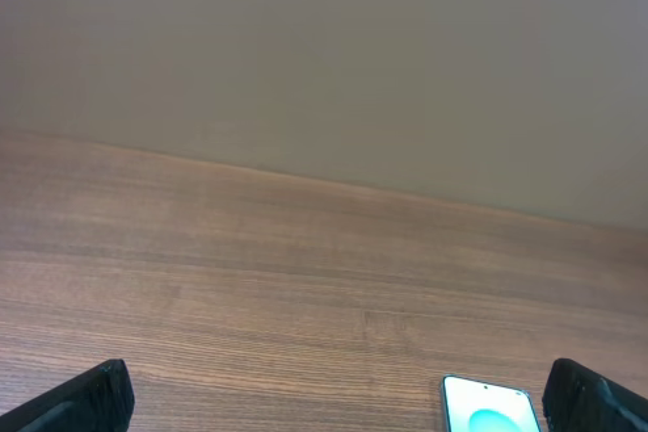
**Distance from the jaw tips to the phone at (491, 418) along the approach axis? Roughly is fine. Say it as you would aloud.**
fifteen centimetres

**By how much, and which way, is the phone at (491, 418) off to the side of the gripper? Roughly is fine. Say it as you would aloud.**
eleven centimetres right

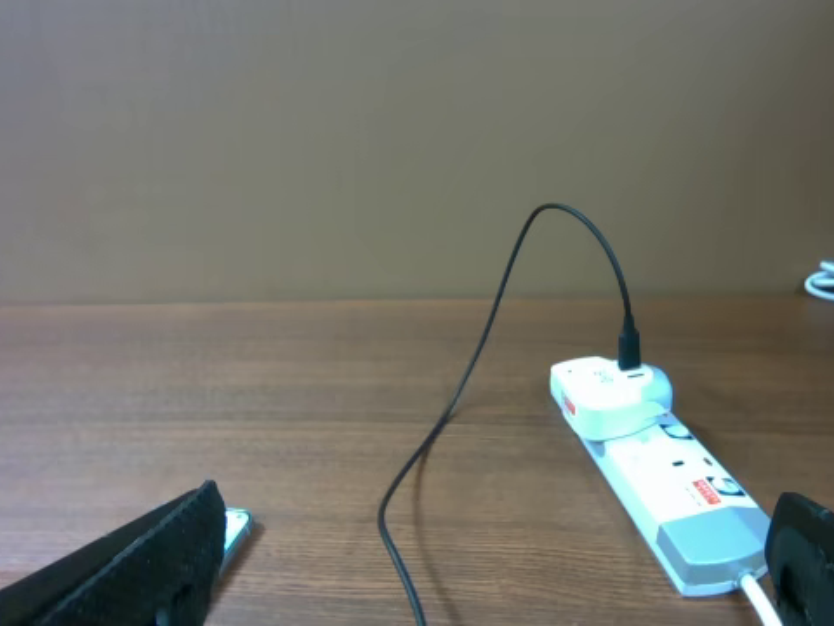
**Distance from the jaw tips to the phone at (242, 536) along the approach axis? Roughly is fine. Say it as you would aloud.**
seventeen centimetres

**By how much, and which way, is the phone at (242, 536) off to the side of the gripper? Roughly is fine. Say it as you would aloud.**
fifteen centimetres left

